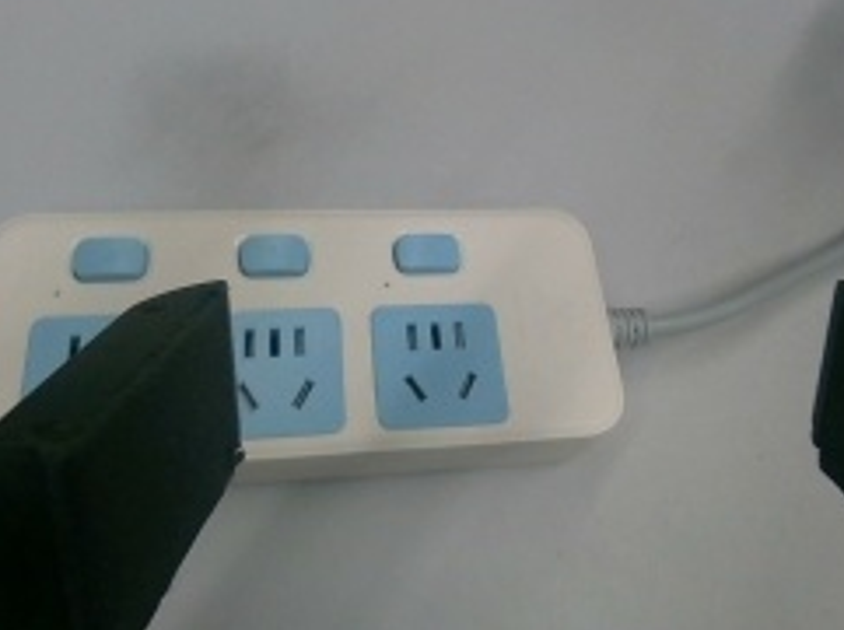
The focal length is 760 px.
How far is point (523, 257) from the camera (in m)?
0.22
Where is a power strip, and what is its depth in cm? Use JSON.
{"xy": [425, 341], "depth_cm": 20.5}
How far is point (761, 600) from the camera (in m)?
0.22
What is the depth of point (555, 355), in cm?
20.9
